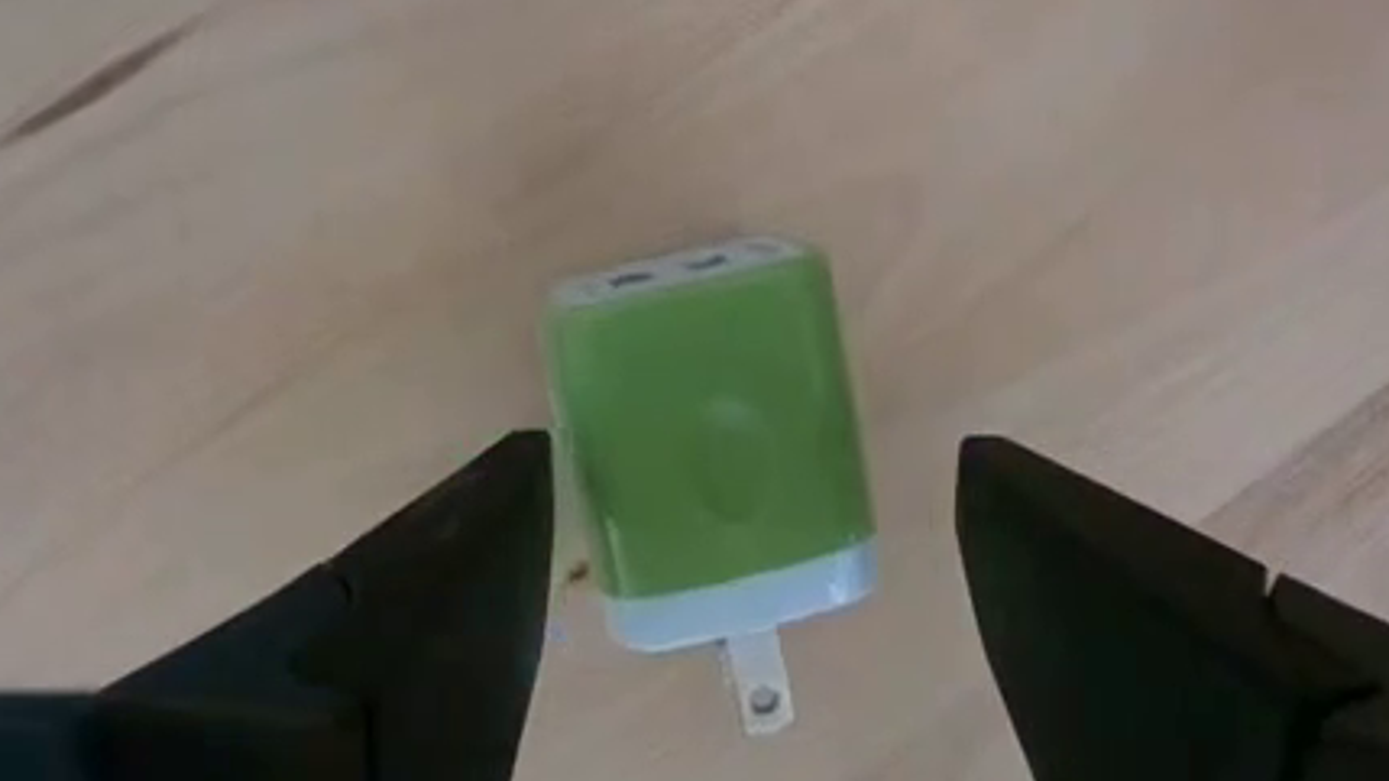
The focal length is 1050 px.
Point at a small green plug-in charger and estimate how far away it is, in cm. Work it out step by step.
Position in the image: (707, 445)
Edge pixels: (589, 514), (860, 467)
Apparent span = sqrt((860 - 589)^2 + (514 - 467)^2) = 275 px
Real span ≈ 3.0 cm
Depth = focal length * real span / apparent span = 1050 * 3.0 / 275 = 11.5 cm
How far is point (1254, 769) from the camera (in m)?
0.059
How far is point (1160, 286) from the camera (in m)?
0.148
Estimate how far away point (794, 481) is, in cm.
11.2
